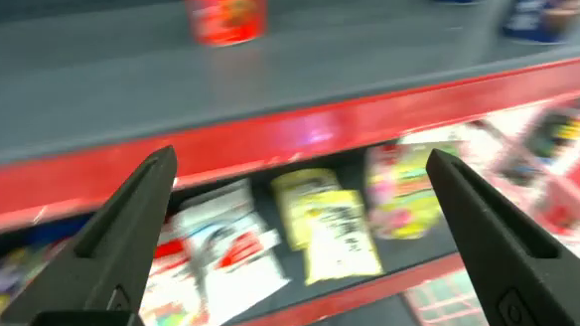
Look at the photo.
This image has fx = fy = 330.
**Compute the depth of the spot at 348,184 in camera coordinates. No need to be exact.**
~75 cm

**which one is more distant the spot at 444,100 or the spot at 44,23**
The spot at 44,23

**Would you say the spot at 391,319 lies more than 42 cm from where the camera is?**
Yes

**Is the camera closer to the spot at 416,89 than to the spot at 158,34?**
Yes

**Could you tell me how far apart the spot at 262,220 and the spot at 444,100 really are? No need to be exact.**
~47 cm

